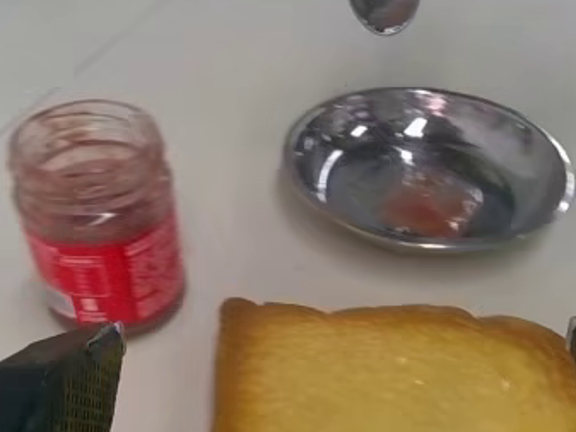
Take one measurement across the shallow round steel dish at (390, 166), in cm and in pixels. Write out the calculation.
Actual size ~ 13.6 cm
Opposite edges: (283, 159), (573, 180)
Size in the image = sqrt((573 - 283)**2 + (180 - 159)**2) = 291 px
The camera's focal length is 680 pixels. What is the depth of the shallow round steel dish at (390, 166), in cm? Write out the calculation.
Distance from the camera = focal length * actual size / size in the image = 680 * 13.6 / 291 = 31.8 cm
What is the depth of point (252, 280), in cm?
29.3
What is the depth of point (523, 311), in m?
0.281
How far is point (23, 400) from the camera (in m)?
0.069
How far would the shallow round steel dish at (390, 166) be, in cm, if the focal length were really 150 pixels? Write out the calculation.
Distance from the camera = focal length * actual size / size in the image = 150 * 13.6 / 291 = 7.0 cm
